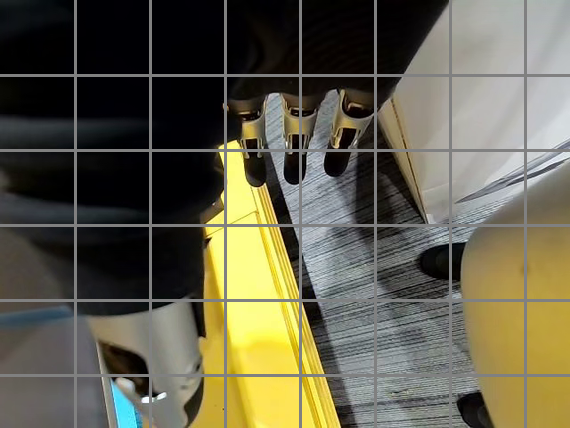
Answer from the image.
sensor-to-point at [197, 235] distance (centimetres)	6.4
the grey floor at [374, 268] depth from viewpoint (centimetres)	57.6
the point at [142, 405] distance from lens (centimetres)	7.4
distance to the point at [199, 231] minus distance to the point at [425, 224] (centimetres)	-45.7
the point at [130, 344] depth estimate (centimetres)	6.5
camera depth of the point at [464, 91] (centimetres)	15.1
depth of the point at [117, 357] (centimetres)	6.7
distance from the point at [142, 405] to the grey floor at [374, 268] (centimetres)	56.1
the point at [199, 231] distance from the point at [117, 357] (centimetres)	3.9
